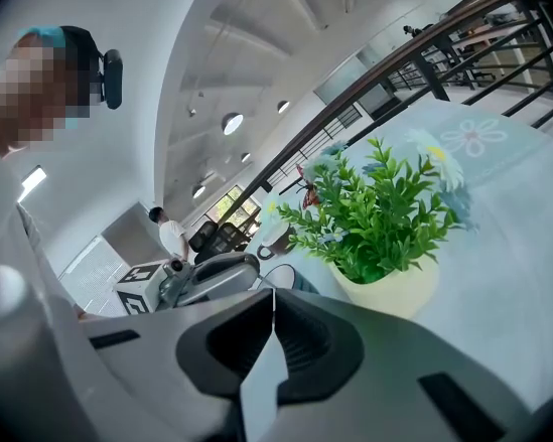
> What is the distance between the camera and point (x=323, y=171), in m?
0.133
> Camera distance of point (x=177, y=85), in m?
0.950
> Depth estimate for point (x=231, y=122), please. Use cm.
255.5
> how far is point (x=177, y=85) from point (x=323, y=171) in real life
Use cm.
176.5
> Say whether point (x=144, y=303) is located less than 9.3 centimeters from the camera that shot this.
No
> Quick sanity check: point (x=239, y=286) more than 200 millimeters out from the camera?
No
